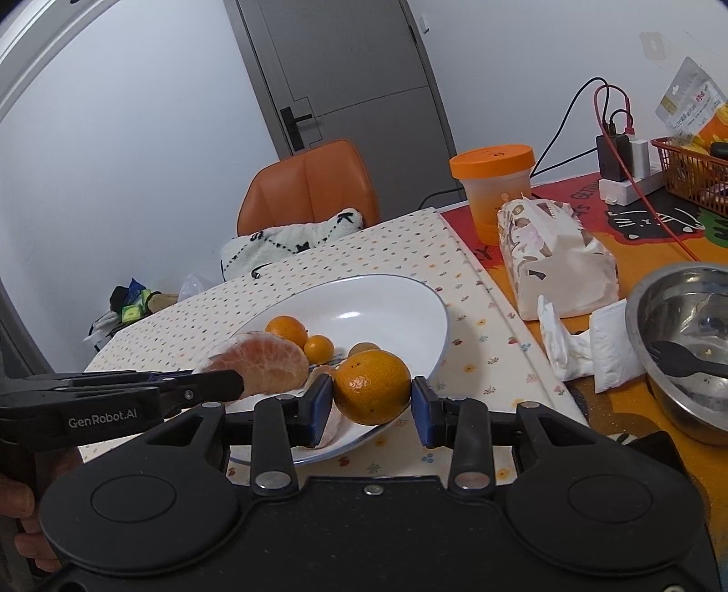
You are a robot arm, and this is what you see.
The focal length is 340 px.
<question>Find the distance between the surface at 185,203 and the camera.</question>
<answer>5.3 feet.</answer>
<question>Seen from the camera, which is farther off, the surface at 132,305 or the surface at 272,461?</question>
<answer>The surface at 132,305.</answer>
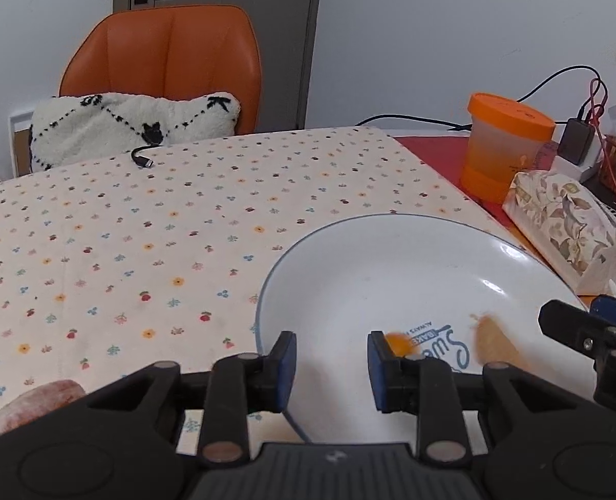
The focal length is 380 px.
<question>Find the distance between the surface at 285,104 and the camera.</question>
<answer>5.7 feet.</answer>
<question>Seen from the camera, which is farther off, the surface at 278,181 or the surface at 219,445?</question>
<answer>The surface at 278,181.</answer>
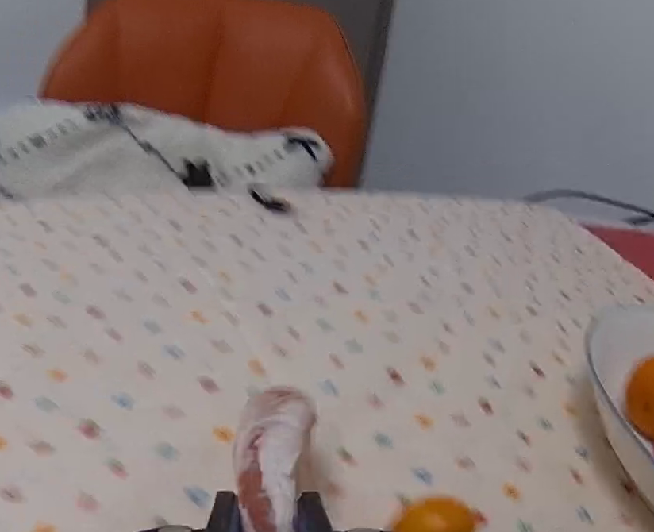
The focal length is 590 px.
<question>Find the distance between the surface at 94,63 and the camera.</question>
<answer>2.6 feet.</answer>
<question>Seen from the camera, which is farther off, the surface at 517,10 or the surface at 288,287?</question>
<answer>The surface at 517,10.</answer>
